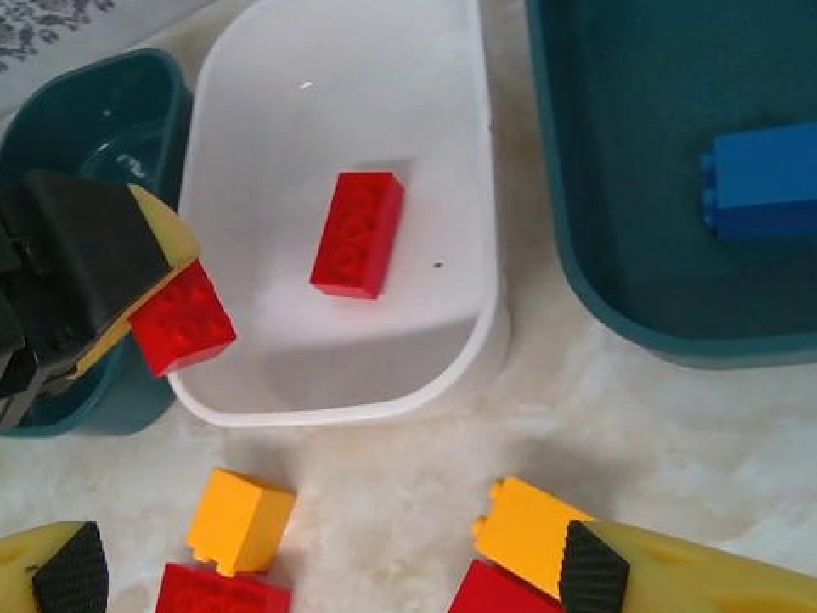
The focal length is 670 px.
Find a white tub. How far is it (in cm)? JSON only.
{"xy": [352, 70], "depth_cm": 40.2}
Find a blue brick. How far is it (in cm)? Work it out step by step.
Location: (770, 180)
Endpoints: (764, 130), (775, 236)
Apparent span = sqrt((775 - 764)**2 + (236 - 130)**2) = 107 px
True span ~ 4.1 cm
Distance from the camera = focal length * true span / apparent span = 670 * 4.1 / 107 = 25.7 cm
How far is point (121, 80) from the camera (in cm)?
44.3
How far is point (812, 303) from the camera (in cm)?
25.3
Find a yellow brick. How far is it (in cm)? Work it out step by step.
Location: (238, 525)
Endpoints: (221, 572), (255, 479)
Apparent span = sqrt((255 - 221)**2 + (572 - 479)**2) = 99 px
True span ~ 4.4 cm
Distance from the camera = focal length * true span / apparent span = 670 * 4.4 / 99 = 29.8 cm
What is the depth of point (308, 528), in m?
0.33
